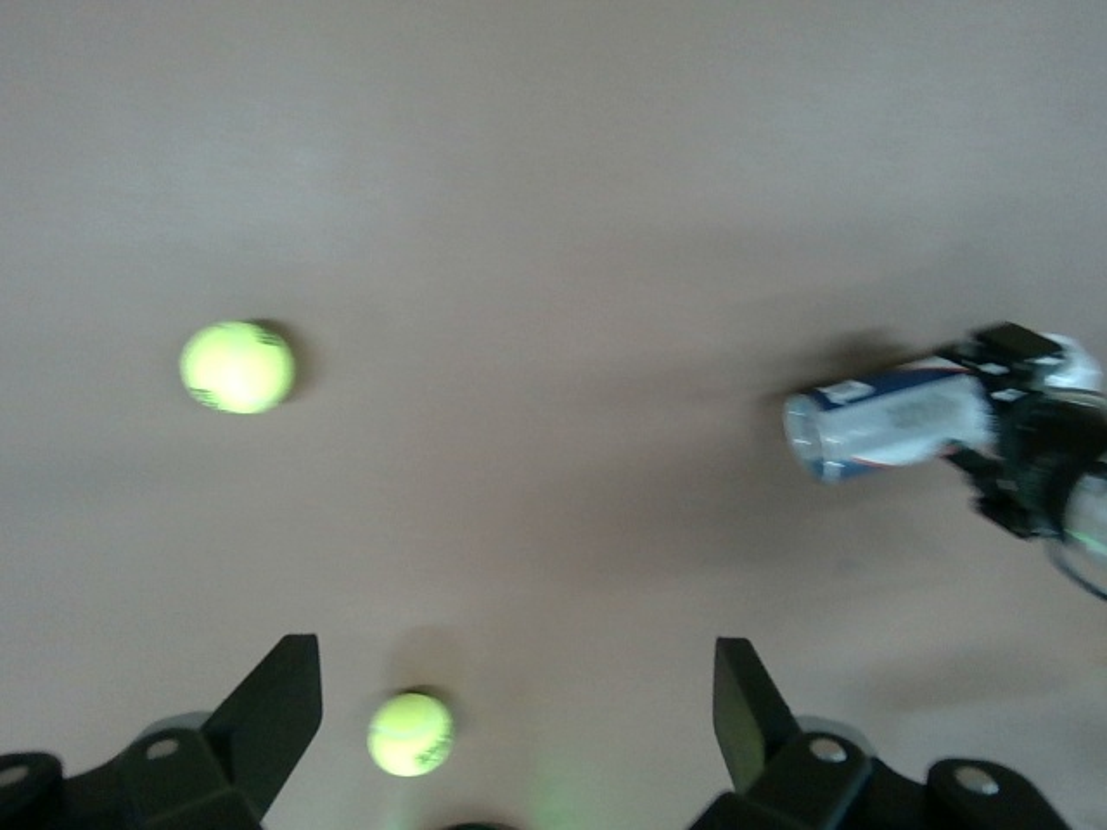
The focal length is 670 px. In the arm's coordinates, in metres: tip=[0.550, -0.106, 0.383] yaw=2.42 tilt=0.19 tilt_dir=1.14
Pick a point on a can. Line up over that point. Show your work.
Can: pixel (902, 415)
Going straight down, the gripper lands at: (518, 373)
Offset right in the image ≈ 0.288 m
Offset up in the image ≈ -0.030 m
Image right, in the arm's axes = (cos(yaw), sin(yaw)) = (cos(2.42), sin(2.42)) = (-0.751, 0.661)
Image up, in the arm's axes = (-sin(yaw), cos(yaw)) = (-0.661, -0.751)
Move = offset right × image right + offset up × image up = 0.288 × (-0.751, 0.661) + (-0.030) × (-0.661, -0.751) = (-0.196, 0.213) m
Goal = tip + move = (0.550, -0.106) + (-0.196, 0.213) = (0.354, 0.107) m
Distance to move = √((-0.196)² + 0.213²) = 0.289 m
Lined up already (within 0.02 m)? 0.289 ≥ 0.02, so no
